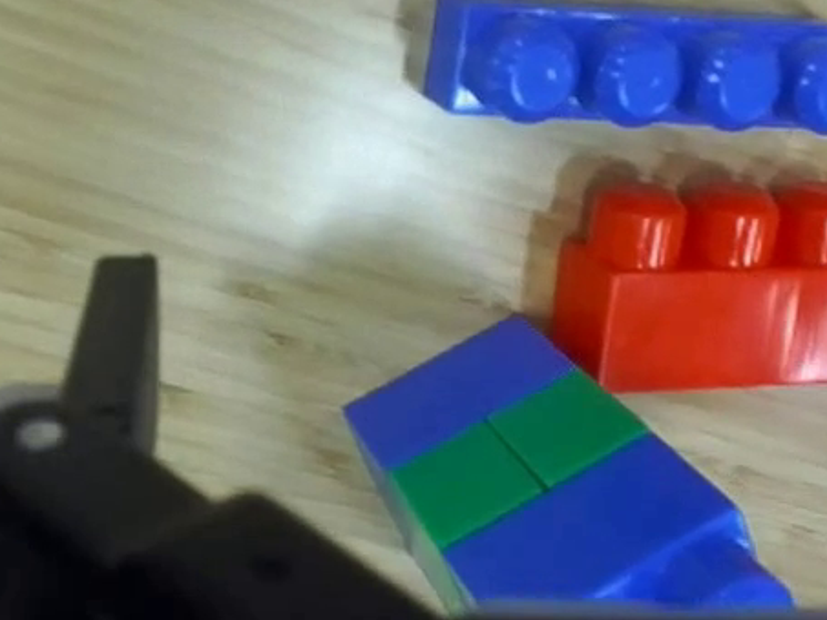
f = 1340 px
In this shot, the vertical image direction of the blue block @ (537,61) with respect to the green brick @ (570,422) is up.
To reach the red four-stud plastic brick @ (723,279), the green brick @ (570,422) would have to move horizontally in the image, toward the right.
In this photo, the way the blue block @ (537,61) must go, left or right, to reach the red four-stud plastic brick @ (723,279) is right.
